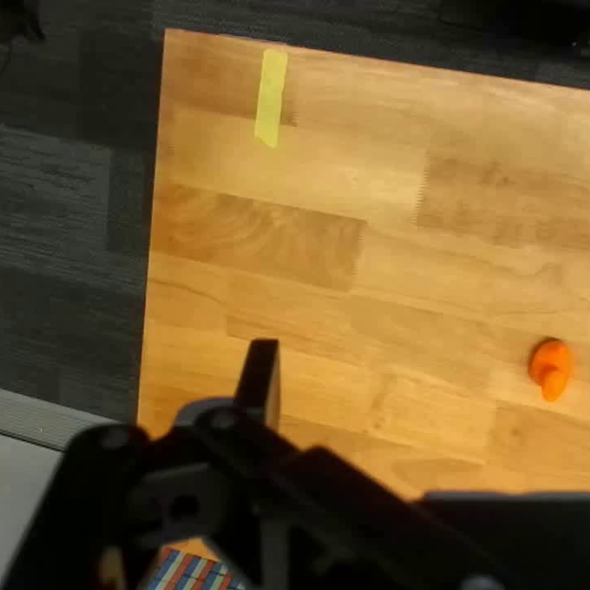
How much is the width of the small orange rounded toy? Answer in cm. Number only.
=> 3.9
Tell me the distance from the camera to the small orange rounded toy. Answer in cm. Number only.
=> 57.4
